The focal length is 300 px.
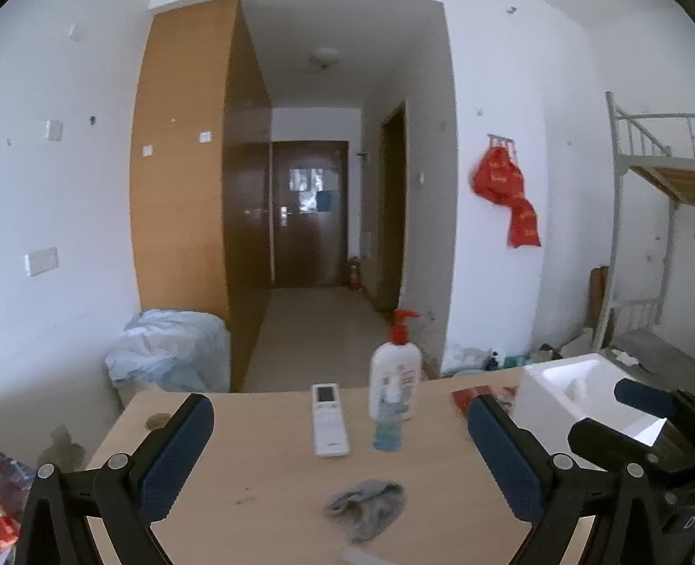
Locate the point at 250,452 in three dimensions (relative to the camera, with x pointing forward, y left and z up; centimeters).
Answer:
(38.9, 14.6, -25.4)

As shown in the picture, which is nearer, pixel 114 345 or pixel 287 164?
pixel 114 345

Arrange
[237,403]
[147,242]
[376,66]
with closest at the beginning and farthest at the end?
[237,403] → [147,242] → [376,66]

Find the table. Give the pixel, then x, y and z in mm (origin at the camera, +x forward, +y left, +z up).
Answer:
(249, 463), at (368, 142, -260)

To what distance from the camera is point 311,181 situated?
150.77 inches

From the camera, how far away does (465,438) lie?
1.373ft

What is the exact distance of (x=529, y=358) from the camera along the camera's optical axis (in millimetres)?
1772

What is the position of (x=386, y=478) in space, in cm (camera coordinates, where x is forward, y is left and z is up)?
(34.7, -5.5, -26.5)

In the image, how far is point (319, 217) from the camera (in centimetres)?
395.1

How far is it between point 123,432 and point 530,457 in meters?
0.585

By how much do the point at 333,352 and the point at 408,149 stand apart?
169.0cm

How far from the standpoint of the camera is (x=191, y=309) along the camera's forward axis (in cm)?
155.4

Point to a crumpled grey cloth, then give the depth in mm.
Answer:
(366, 501), 279 mm

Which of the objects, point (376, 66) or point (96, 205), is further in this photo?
point (376, 66)

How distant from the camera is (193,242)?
4.833 ft

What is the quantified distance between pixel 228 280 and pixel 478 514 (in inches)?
64.01

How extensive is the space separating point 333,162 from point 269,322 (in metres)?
2.263

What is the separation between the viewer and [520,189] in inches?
57.18

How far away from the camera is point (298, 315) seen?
3.040 meters
